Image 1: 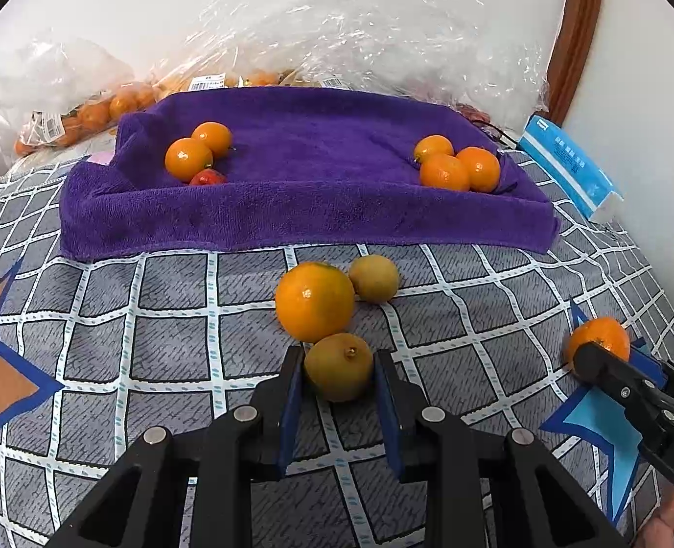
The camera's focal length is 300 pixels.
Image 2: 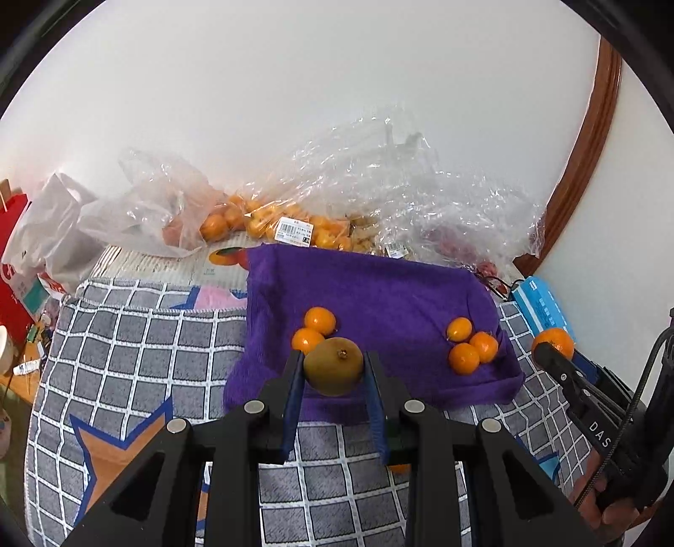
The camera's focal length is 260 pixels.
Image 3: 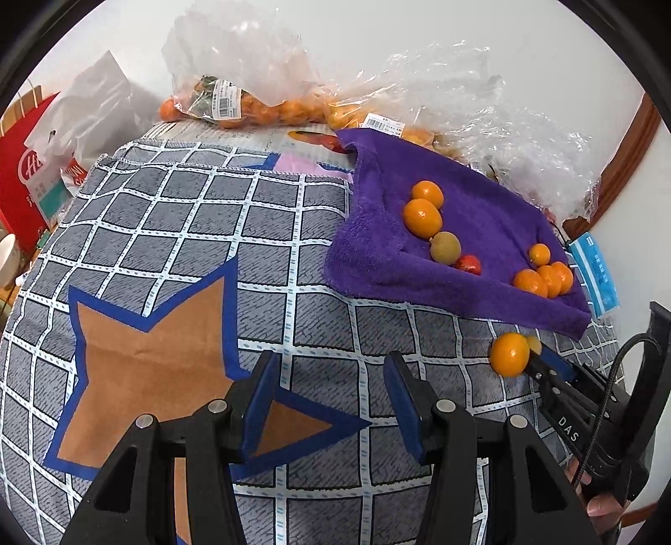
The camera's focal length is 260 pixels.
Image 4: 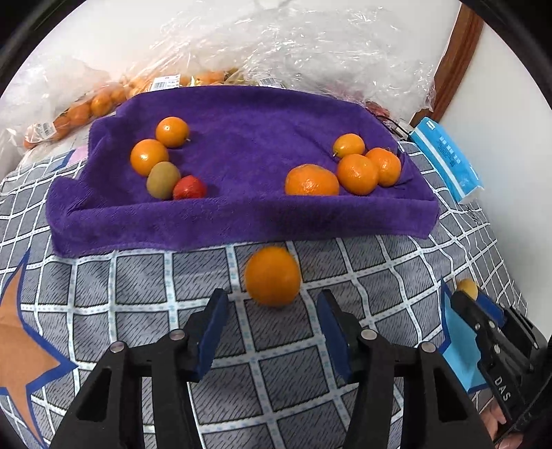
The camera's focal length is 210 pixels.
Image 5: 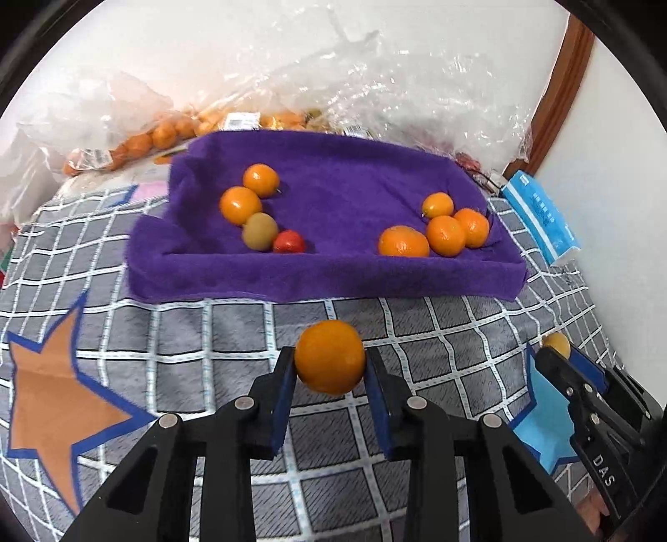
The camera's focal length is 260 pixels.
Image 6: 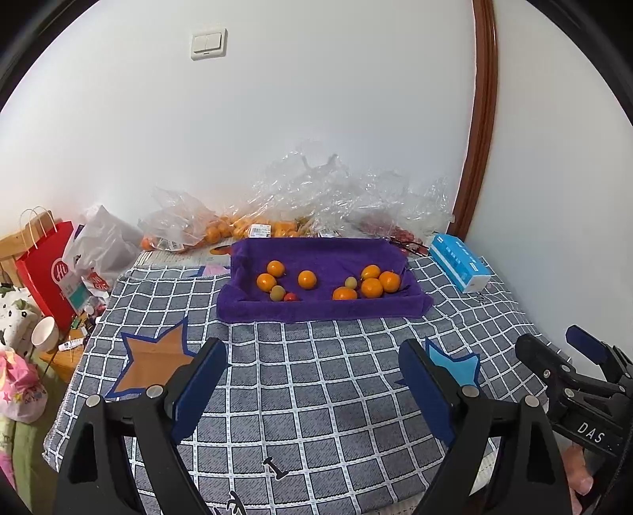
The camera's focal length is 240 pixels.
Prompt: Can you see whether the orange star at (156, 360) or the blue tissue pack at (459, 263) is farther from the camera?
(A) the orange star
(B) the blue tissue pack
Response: B

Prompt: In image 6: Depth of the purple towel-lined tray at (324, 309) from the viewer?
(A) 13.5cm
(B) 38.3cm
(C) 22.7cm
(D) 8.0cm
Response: B

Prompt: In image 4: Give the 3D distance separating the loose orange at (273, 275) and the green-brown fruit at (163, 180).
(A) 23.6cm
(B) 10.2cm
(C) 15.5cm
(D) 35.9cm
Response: B

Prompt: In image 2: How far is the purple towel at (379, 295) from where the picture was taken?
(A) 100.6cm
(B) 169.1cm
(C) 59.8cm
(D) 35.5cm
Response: D

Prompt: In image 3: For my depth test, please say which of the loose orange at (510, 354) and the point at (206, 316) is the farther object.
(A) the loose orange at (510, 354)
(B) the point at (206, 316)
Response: A

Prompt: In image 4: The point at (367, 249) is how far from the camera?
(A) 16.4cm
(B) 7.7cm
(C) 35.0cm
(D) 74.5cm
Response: A

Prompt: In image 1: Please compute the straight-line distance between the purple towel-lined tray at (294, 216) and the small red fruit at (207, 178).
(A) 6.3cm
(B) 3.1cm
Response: A

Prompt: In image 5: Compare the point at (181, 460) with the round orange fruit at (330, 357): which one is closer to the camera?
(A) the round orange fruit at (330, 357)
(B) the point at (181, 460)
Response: B

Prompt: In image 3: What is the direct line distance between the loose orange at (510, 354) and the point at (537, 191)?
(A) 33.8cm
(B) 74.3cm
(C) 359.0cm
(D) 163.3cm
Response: A

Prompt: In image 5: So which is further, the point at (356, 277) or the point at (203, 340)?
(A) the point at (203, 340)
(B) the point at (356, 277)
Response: B

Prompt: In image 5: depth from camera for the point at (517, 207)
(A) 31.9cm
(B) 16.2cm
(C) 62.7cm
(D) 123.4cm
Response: A

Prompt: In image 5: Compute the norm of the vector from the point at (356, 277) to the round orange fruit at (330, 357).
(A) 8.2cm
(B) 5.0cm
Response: A

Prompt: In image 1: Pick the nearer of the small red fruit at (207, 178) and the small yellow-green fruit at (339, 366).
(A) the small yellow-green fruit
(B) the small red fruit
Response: A

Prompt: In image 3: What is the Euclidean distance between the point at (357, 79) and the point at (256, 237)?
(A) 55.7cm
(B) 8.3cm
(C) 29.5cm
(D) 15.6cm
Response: C

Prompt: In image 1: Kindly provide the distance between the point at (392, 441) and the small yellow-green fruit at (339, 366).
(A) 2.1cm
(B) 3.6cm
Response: B

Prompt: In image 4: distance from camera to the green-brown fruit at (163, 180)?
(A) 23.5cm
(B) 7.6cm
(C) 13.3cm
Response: C

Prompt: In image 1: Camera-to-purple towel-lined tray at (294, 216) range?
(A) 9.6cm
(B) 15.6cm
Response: B

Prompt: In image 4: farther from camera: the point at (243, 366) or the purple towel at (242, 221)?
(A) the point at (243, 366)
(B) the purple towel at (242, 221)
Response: B

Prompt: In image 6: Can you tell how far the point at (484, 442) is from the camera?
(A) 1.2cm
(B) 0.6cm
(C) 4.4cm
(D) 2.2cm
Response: C

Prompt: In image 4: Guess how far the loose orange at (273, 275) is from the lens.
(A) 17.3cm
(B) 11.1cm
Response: B

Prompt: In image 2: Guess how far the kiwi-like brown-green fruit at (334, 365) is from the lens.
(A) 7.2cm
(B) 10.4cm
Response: B

